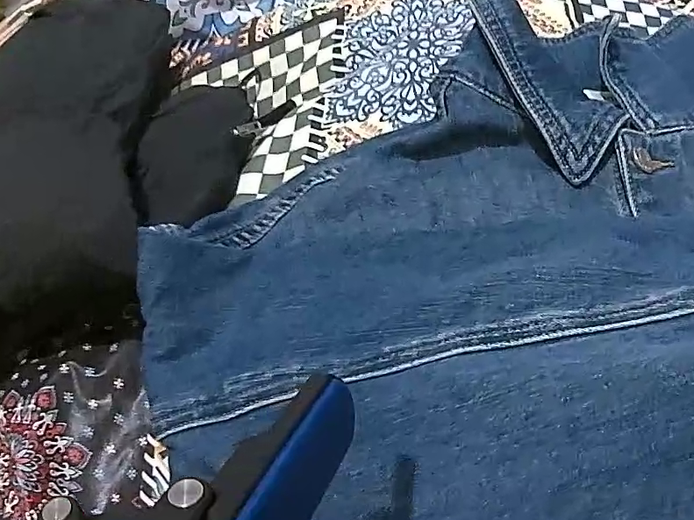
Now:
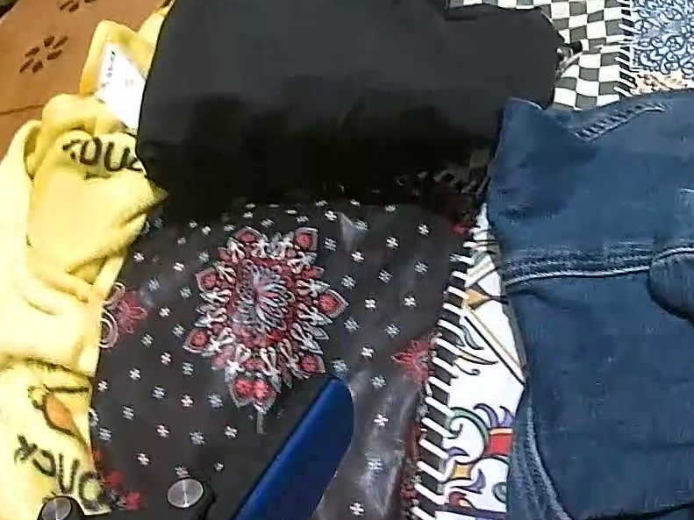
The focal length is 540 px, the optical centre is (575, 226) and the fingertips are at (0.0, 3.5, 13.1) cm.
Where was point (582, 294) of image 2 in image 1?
[216, 440]
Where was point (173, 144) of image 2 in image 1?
out of view
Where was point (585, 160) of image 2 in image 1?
[236, 272]
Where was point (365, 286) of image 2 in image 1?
[103, 432]
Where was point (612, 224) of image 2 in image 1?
[247, 350]
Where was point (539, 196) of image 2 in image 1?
[180, 333]
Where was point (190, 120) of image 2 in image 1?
out of view
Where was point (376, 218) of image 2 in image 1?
[106, 360]
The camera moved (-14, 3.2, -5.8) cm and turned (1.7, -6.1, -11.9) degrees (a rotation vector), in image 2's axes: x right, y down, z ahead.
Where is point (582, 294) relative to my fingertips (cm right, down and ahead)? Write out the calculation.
Match in image 1: (216, 440)
Lens distortion: too large to triangulate
Depth ~ 23.0 cm
Right of the camera = (x - centre x) * depth / focal length = (582 - 575) * 23.0 / 540 = 0.3 cm
Down from the camera = (y - centre y) * depth / focal length = (294 - 226) * 23.0 / 540 = 2.9 cm
Offset = (right, down, depth) - fingertips = (0.3, 2.9, 23.0) - (0.0, 3.5, 13.1) = (0.3, -0.6, 9.9) cm
Between the fingers? no
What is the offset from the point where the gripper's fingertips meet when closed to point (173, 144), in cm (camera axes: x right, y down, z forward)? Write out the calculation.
Match in image 1: out of view, so can't triangulate
Depth ~ 22.8 cm
Right of the camera ~ -21.6 cm
Down from the camera ~ -4.4 cm
Offset = (right, down, depth) - fingertips = (-21.6, -4.4, 22.8) - (0.0, 3.5, 13.1) = (-21.6, -7.9, 9.7) cm
Between the fingers? no
